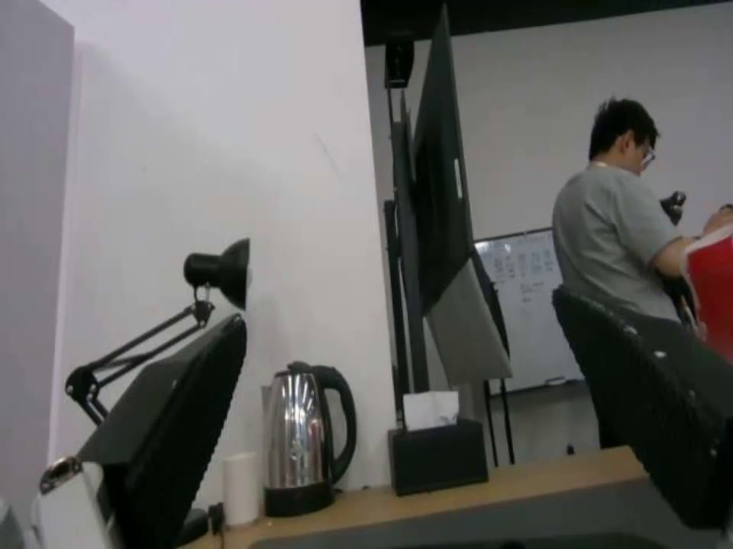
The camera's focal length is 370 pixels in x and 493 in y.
[request] From the camera, how far is the point at (x=83, y=397)?
(A) 0.64 m
(B) 0.35 m
[reply] (A)
[request] How far away does the point at (x=337, y=380) sit from the point where this was shot?
(A) 0.86 m
(B) 1.26 m
(C) 1.83 m
(D) 2.66 m
[reply] (A)
[request] Camera-wise, the point at (x=240, y=191) or the point at (x=537, y=419), which is closer?
(A) the point at (x=537, y=419)
(B) the point at (x=240, y=191)
[reply] (B)
